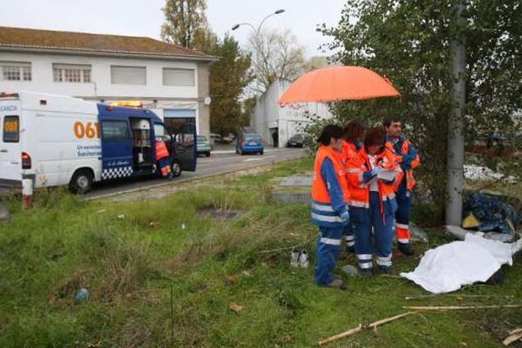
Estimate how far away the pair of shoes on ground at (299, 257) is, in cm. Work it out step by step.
Opposite edges: (299, 248), (299, 267)
Physical size ≈ 21.6 cm
Apparent size = 267 - 248 = 19 px
Focal length ≈ 440 px
Distance from the camera = focal length · physical size / apparent size = 440 · 21.6 / 19 = 500.2 cm
